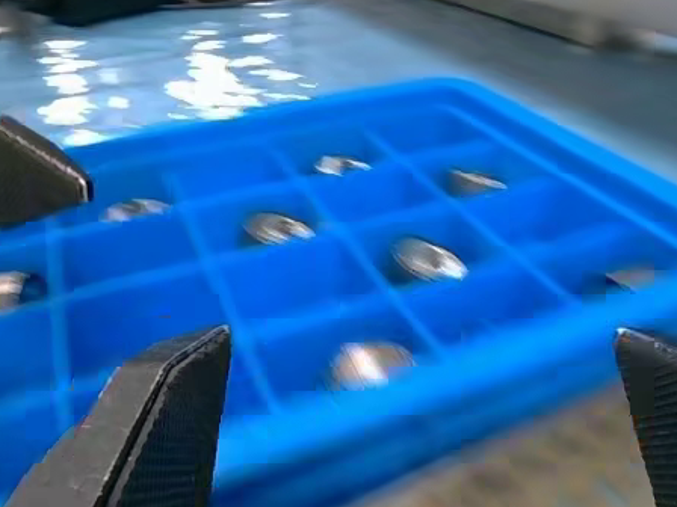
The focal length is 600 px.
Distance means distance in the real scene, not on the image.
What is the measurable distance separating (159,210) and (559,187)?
0.183 m

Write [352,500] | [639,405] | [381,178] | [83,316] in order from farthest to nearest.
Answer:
[381,178] > [83,316] > [352,500] > [639,405]

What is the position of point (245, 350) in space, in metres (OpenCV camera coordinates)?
(-0.029, 0.031, 0.185)

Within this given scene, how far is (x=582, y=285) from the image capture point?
0.735ft

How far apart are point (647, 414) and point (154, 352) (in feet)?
0.249

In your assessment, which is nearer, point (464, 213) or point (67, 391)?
point (67, 391)

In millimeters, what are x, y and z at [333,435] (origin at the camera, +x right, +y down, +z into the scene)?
(-1, 43, 138)

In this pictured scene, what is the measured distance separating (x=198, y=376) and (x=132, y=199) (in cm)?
21.6

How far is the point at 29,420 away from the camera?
17.7 cm

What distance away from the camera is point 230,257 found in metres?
0.227

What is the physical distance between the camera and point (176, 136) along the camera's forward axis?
29.7 centimetres

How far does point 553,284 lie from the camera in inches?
8.48

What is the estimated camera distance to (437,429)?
0.508 ft

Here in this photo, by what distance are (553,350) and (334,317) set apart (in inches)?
2.81

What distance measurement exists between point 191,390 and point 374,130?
0.271m

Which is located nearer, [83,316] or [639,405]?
[639,405]

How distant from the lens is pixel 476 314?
214mm

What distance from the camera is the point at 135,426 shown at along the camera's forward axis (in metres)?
0.068

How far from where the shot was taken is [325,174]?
31.5cm

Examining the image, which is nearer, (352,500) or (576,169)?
(352,500)

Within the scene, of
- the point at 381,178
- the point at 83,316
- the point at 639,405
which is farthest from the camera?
the point at 381,178

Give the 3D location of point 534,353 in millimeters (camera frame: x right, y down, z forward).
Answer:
(52, 27, 154)

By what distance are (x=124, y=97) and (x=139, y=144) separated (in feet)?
0.874
